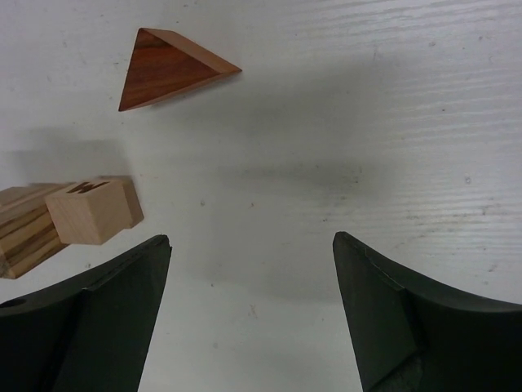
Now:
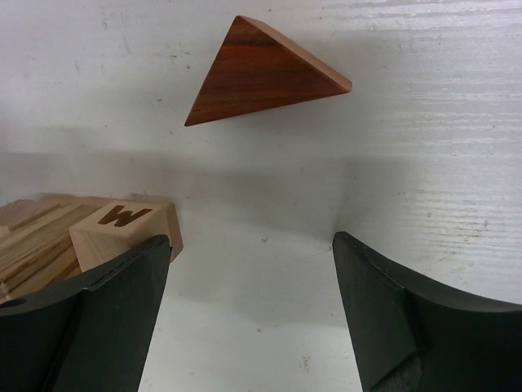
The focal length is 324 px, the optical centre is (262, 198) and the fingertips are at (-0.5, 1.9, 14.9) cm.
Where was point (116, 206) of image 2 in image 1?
[82, 182]
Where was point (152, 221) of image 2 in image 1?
[109, 190]
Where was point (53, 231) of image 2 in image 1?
[33, 201]
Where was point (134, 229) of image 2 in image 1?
[93, 194]
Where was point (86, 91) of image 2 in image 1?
[57, 97]
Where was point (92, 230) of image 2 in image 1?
[61, 197]
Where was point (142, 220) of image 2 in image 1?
[100, 188]
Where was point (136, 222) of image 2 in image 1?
[96, 190]
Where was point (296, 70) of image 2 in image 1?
[182, 61]
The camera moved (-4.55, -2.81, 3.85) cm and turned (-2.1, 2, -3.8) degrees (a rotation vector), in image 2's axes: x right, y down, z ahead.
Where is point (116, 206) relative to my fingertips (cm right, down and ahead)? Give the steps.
In image 1: (82, 182)
Lens distortion: small
Without the rotation = (82, 182) rotated by (2.1, -2, 3.8) degrees = (68, 157)
Disparity in y = 157 - 206 = -49 px
Pixels from centre = 157 - 198 = -41 px
Depth = (focal length × move down - pixels from centre × move ahead) / disparity = (324 × (-2.81) - (-41) × 3.85) / (-49) = (-910.44 - (-157.85)) / (-49) = -752.59 / (-49) = 15.4 cm
Right of the camera = (x - centre x) × depth / focal length = (116 - 262) × 15.4 / 324 = -6.9 cm
Down from the camera = (y - centre y) × depth / focal length = (206 - 198) × 15.4 / 324 = 0.4 cm
Offset = (right, down, depth) - fingertips = (-6.9, 0.4, 15.4) - (-0.5, 1.9, 14.9) = (-6.4, -1.5, 0.5) cm
If I closed now, would that point be between the fingertips? no
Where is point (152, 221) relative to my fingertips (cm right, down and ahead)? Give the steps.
In image 1: (109, 190)
Lens distortion: small
Without the rotation = (109, 190) rotated by (2.1, -2, 3.8) degrees = (96, 167)
Disparity in x = 96 - 152 = -56 px
Pixels from centre = 96 - 262 = -166 px
Depth = (focal length × move right - pixels from centre × move ahead) / disparity = (324 × (-4.55) - (-166) × 3.85) / (-56) = (-1474.2 - (-639.1)) / (-56) = -835.1 / (-56) = 14.9 cm
Right of the camera = (x - centre x) × depth / focal length = (152 - 262) × 14.9 / 324 = -5.1 cm
Down from the camera = (y - centre y) × depth / focal length = (221 - 198) × 14.9 / 324 = 1.1 cm
Offset = (right, down, depth) - fingertips = (-5.1, 1.1, 14.9) - (-0.5, 1.9, 14.9) = (-4.6, -0.8, 0.0) cm
If I closed now, would that point be between the fingertips? maybe
